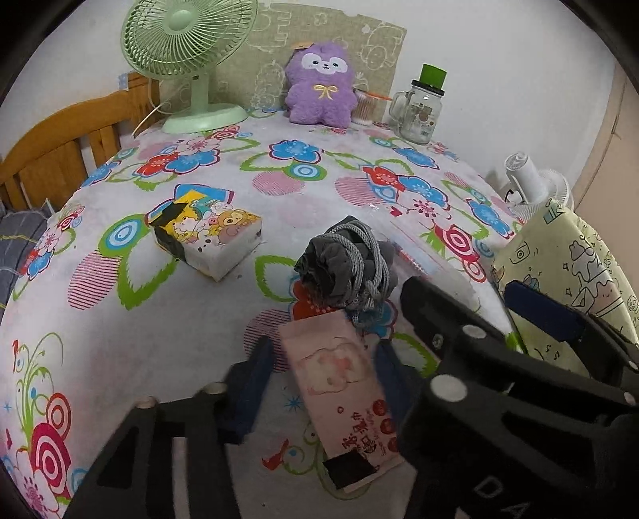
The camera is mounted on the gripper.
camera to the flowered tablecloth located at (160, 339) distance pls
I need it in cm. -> about 11.6 centimeters
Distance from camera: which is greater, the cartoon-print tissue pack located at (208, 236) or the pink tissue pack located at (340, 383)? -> the cartoon-print tissue pack
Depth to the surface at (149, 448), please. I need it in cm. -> about 4.3 centimeters
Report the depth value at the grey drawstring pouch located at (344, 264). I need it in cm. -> about 12.4 centimeters
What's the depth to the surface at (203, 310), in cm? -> about 13.3 centimeters
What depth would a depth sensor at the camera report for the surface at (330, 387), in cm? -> about 11.2 centimeters
